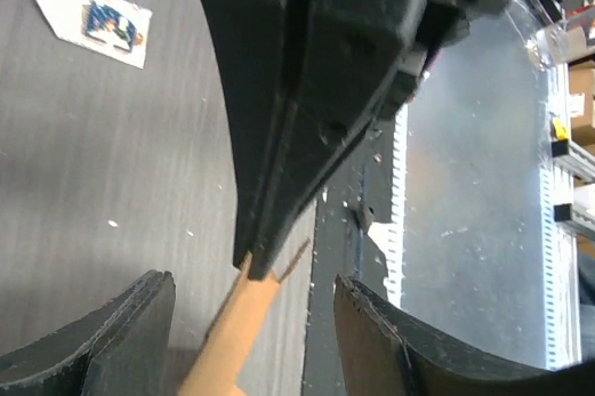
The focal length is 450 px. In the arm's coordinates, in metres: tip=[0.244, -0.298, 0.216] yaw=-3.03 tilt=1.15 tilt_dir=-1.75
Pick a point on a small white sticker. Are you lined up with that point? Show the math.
Small white sticker: at (86, 17)
Going straight down, the gripper lands at: (101, 296)
Gap right in the picture ≈ -0.026 m
Gap up in the picture ≈ 0.204 m
Picture right, in the arm's axes = (cos(yaw), sin(yaw)) = (cos(-3.03), sin(-3.03)) = (-0.994, -0.111)
Picture up, in the arm's axes = (-sin(yaw), cos(yaw)) = (0.111, -0.994)
Move = gap right × picture right + gap up × picture up = -0.026 × (-0.994, -0.111) + 0.204 × (0.111, -0.994) = (0.048, -0.200) m
Goal = tip + move = (0.244, -0.298) + (0.048, -0.200) = (0.292, -0.498) m
Length of the move = √(0.048² + (-0.200)²) = 0.206 m
Lined up (within 0.02 m)? 0.206 ≥ 0.02, so no
